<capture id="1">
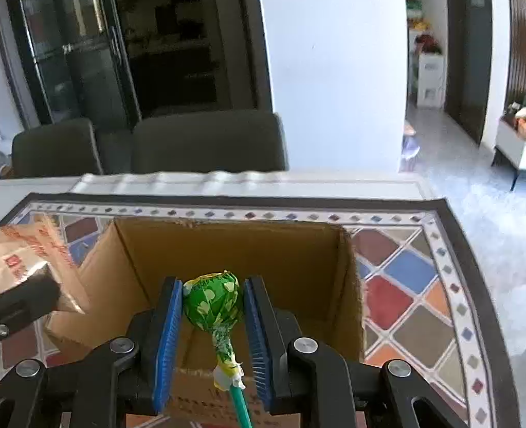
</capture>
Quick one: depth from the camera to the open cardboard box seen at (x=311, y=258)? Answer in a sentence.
From the viewpoint of this photo, the open cardboard box seen at (x=311, y=258) is 29.4 centimetres away.
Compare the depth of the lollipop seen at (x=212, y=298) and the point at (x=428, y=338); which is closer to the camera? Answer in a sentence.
For the lollipop seen at (x=212, y=298) versus the point at (x=428, y=338), closer to the camera is the lollipop seen at (x=212, y=298).
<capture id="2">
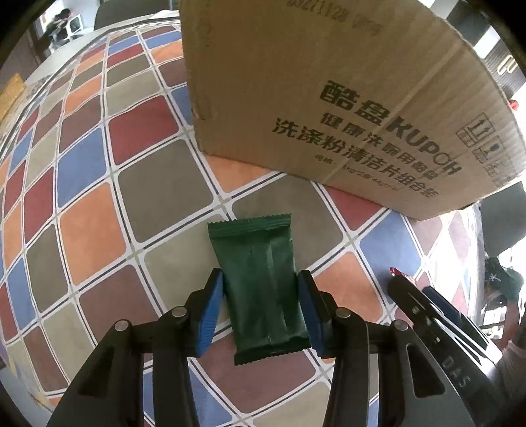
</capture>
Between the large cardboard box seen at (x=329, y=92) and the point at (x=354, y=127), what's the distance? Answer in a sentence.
The segment joining the large cardboard box seen at (x=329, y=92) and the point at (x=354, y=127) has a length of 2.5 centimetres.
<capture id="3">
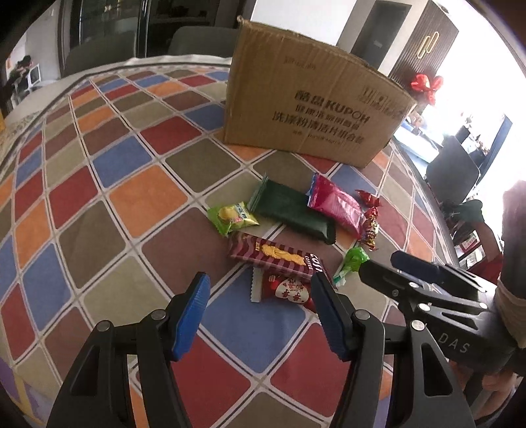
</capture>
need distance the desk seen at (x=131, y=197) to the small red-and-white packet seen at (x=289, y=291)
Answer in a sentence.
Going straight from the desk seen at (x=131, y=197) to the small red-and-white packet seen at (x=289, y=291) covers 17.2 centimetres.
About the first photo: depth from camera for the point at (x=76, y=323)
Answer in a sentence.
The distance from the camera to the point at (x=76, y=323) is 22.9 centimetres.
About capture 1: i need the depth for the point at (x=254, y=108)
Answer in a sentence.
The camera's distance to the point at (x=254, y=108) comes out to 146.7 centimetres.
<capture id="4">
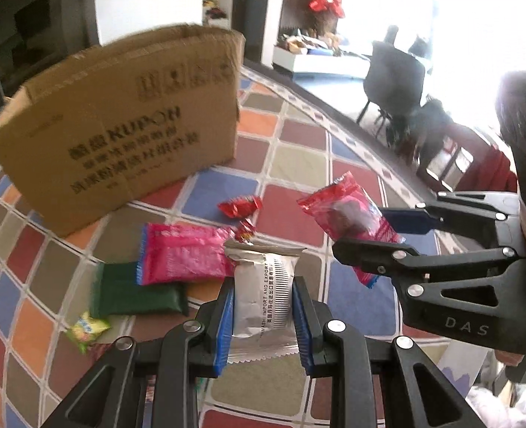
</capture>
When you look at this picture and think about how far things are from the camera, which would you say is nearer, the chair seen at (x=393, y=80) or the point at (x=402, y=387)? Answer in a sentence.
Between the chair seen at (x=393, y=80) and the point at (x=402, y=387), the lens is nearest to the point at (x=402, y=387).
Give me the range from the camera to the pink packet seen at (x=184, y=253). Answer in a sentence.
The camera's distance to the pink packet seen at (x=184, y=253) comes out to 17.0 centimetres.
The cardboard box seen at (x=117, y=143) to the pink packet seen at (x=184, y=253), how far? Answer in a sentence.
distance from the cardboard box seen at (x=117, y=143) to the pink packet seen at (x=184, y=253) is roughly 11.0 centimetres
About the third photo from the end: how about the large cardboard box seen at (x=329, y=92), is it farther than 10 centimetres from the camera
No.
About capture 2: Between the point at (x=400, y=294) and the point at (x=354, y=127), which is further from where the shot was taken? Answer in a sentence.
Of the pair the point at (x=354, y=127) and the point at (x=400, y=294), the one farther out is the point at (x=400, y=294).
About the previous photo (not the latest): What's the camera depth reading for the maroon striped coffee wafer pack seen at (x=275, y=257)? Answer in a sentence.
The photo places the maroon striped coffee wafer pack seen at (x=275, y=257) at a depth of 15.5 centimetres.
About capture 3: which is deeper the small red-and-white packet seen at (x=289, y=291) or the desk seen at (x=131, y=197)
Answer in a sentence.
Ranking the small red-and-white packet seen at (x=289, y=291) and the desk seen at (x=131, y=197) by depth, the farther comes out as the desk.
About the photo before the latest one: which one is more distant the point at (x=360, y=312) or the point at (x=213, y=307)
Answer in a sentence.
Of the point at (x=360, y=312) and the point at (x=213, y=307), the more remote from the camera is the point at (x=213, y=307).
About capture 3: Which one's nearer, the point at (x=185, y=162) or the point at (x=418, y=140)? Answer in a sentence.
Of the point at (x=185, y=162) and the point at (x=418, y=140), nearest the camera position is the point at (x=185, y=162).
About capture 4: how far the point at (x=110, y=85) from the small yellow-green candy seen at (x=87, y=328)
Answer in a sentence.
In the real scene, the point at (x=110, y=85) and the small yellow-green candy seen at (x=87, y=328) are separated by 18.6 centimetres, point to point.
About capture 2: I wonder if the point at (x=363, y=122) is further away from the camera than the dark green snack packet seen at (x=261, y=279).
No.
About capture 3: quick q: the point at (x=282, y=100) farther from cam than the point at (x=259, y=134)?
No.
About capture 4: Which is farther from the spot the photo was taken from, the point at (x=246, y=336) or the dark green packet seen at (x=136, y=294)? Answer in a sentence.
Of the point at (x=246, y=336) and the dark green packet seen at (x=136, y=294), the one with the larger depth is the dark green packet seen at (x=136, y=294).
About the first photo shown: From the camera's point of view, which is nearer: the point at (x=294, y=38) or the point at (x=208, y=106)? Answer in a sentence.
Of the point at (x=294, y=38) and the point at (x=208, y=106), the shallower in depth is the point at (x=294, y=38).
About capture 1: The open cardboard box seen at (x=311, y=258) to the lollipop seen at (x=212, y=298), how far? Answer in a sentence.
The actual distance between the open cardboard box seen at (x=311, y=258) and the lollipop seen at (x=212, y=298) is close to 19.7 centimetres.
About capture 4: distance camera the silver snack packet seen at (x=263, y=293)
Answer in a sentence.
Seen from the camera, the silver snack packet seen at (x=263, y=293) lies at a depth of 10.5 centimetres.
